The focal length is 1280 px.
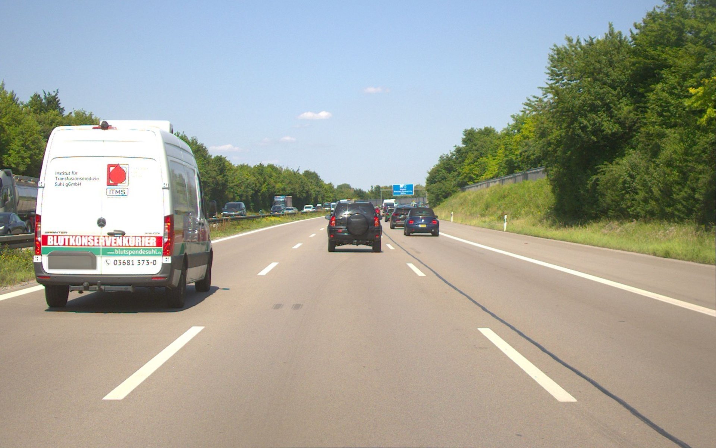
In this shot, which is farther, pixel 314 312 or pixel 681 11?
pixel 681 11

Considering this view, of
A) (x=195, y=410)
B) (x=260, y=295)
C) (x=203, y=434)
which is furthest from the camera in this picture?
(x=260, y=295)

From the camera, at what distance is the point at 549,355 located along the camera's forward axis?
515 inches

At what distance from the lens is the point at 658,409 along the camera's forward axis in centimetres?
969

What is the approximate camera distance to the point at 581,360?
12733mm

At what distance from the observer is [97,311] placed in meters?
17.9

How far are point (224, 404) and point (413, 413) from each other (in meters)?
1.48

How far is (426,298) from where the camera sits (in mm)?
20785

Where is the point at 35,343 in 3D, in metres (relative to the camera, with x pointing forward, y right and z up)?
(13.73, -3.44, -1.32)

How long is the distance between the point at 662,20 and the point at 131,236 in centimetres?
4976

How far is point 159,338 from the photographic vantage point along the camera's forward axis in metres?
14.4

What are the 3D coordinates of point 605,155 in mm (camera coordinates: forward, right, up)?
(68517, 13387, 3402)

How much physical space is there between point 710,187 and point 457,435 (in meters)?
42.3

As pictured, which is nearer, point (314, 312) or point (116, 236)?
point (116, 236)

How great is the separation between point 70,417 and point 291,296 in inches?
477

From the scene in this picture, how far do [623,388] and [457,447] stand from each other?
3143 mm

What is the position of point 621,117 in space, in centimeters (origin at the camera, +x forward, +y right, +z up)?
(6467, 1348, 511)

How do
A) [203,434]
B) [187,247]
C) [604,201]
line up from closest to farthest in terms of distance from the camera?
[203,434] < [187,247] < [604,201]

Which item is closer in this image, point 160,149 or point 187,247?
point 160,149

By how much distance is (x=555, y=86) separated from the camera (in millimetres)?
79516

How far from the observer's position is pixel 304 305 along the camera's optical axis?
1906 cm

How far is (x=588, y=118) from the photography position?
2688 inches

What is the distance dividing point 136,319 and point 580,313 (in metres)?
6.31
